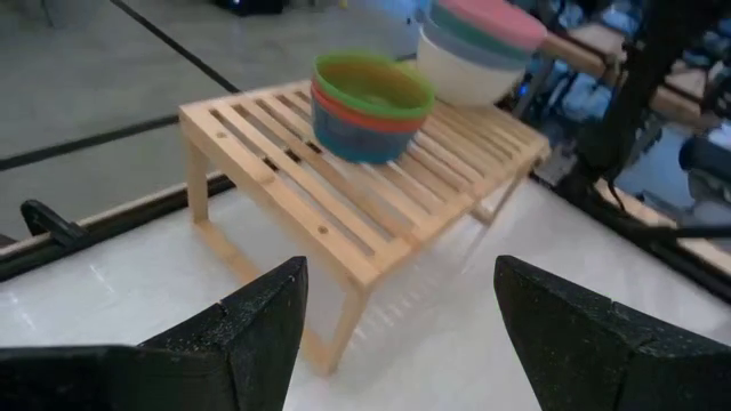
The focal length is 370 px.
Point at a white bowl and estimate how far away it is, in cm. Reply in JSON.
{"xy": [471, 85], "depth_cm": 47.0}
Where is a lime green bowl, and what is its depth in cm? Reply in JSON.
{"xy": [361, 79], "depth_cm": 39.0}
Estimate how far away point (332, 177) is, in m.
0.341
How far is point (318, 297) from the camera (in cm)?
45.2
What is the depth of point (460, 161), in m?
0.429
